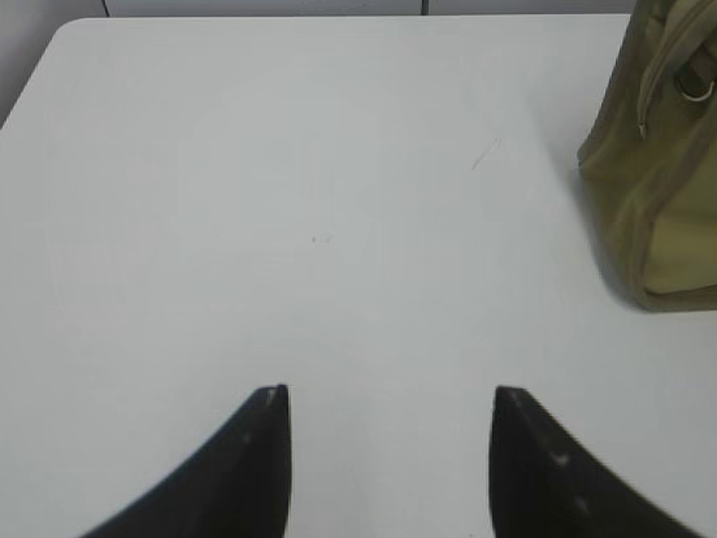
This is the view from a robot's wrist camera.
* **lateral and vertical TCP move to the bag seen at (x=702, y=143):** 0.167 meters to the right, 0.010 meters up.
